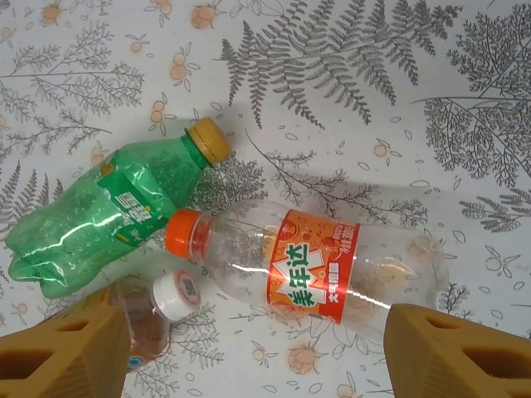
the depth at the orange-labelled bottle @ [324, 268] (centimetres)? Just the number.
Answer: 20
Give the depth of the green bottle @ [99, 218] relative to the camera. Report lengths in centimetres. Just the number.
Answer: 24
Check whether the orange-labelled bottle @ [324, 268] lies right of the TCP.
Answer: Yes
How much do the fingers need to go left or right to get in line with the green bottle @ [99, 218] (centimetres)? Just the number. Use signs: + is right.
Answer: -10
